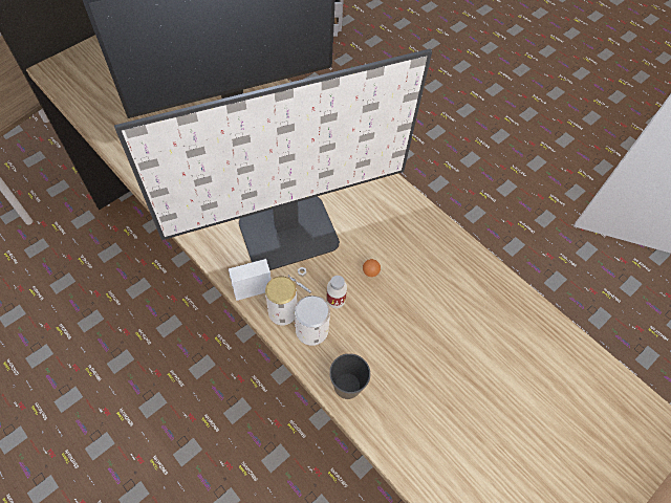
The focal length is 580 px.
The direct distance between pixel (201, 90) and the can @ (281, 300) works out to 60 cm.
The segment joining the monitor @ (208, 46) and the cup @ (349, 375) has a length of 82 cm.
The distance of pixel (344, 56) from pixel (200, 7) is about 164 cm.
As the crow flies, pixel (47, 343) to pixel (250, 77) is 124 cm.
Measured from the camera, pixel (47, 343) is 201 cm away.
